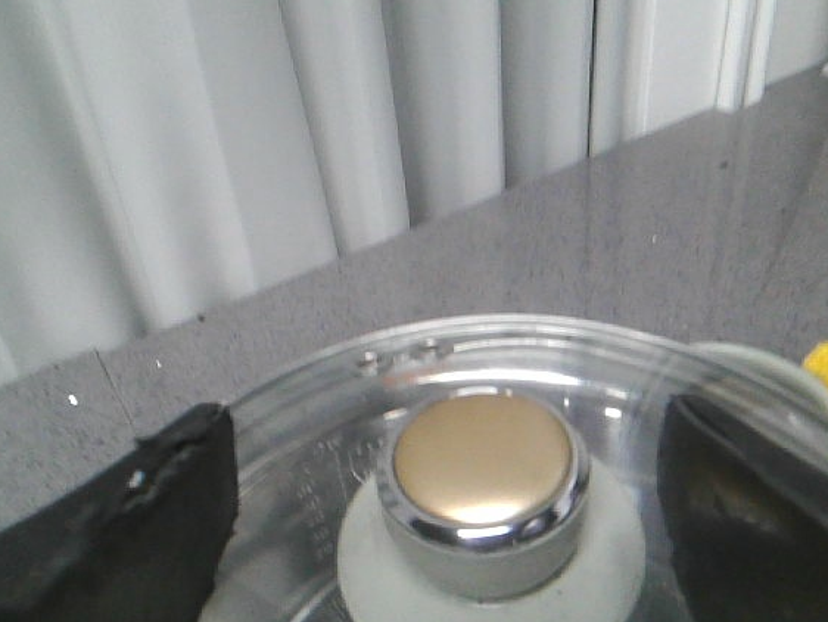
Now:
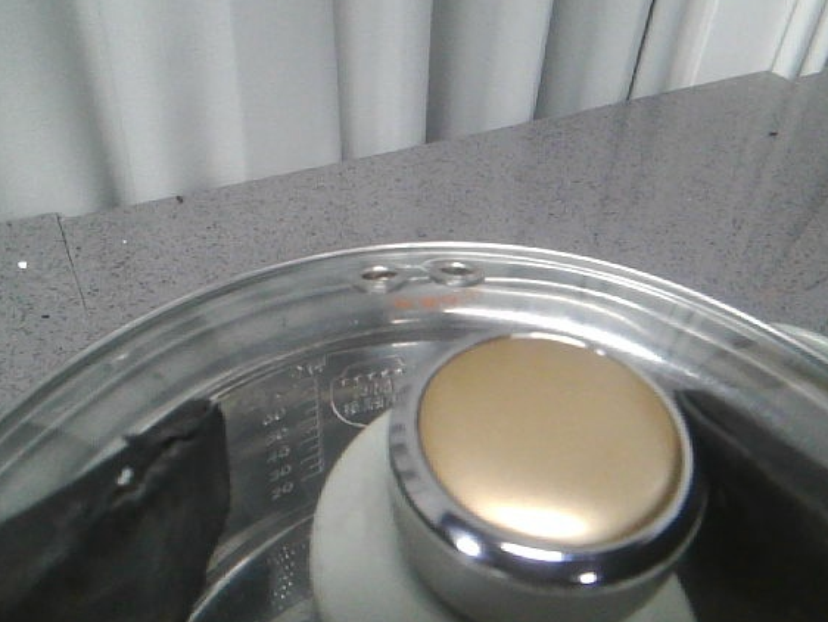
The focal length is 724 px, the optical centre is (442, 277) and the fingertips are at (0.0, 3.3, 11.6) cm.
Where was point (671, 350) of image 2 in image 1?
[603, 378]
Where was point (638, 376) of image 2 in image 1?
[539, 404]
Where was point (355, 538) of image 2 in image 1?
[368, 557]
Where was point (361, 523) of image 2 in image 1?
[371, 546]
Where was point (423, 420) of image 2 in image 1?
[397, 464]
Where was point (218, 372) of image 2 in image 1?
[257, 461]
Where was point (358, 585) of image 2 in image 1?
[375, 589]
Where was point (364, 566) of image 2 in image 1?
[377, 575]
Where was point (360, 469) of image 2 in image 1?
[363, 508]
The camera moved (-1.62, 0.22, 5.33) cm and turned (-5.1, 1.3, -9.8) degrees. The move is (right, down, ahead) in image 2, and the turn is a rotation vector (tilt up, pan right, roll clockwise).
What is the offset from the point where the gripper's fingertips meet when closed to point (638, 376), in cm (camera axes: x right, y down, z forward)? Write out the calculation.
Same point in image 1: (539, 404)
Lens distortion: small
Corrected for the turn = (539, 404) rotated by (5.1, -1.3, 9.8) degrees = (504, 351)
Disparity in x = 504 - 638 = -134 px
Pixels from centre = 504 - 442 = 62 px
Depth = (focal length * move right - pixels from centre * move ahead) / disparity = (724 * (-1.62) - 62 * 5.33) / (-134) = (-1172.88 - 330.46) / (-134) = -1503.34 / (-134) = 11.2 cm
Right of the camera = (x - centre x) * depth / focal length = (638 - 442) * 11.2 / 724 = 3.0 cm
Down from the camera = (y - centre y) * depth / focal length = (376 - 277) * 11.2 / 724 = 1.5 cm
Offset = (right, down, depth) - fingertips = (3.0, 1.5, 11.2) - (0.0, 3.3, 11.6) = (3.0, -1.8, -0.4) cm
Between the fingers? no
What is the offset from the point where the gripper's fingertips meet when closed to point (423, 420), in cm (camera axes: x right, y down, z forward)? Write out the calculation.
Same point in image 1: (397, 464)
Lens distortion: small
Corrected for the turn = (397, 464) rotated by (5.1, -1.3, 9.8) degrees = (356, 386)
Disparity in x = 356 - 423 = -67 px
Pixels from centre = 356 - 442 = -86 px
Depth = (focal length * move right - pixels from centre * move ahead) / disparity = (724 * (-1.62) - (-86) * 5.33) / (-67) = (-1172.88 - (-458.38)) / (-67) = -714.5 / (-67) = 10.7 cm
Right of the camera = (x - centre x) * depth / focal length = (423 - 442) * 10.7 / 724 = -0.3 cm
Down from the camera = (y - centre y) * depth / focal length = (420 - 277) * 10.7 / 724 = 2.1 cm
Offset = (right, down, depth) - fingertips = (-0.3, 2.1, 10.7) - (0.0, 3.3, 11.6) = (-0.3, -1.2, -0.9) cm
Between the fingers? maybe
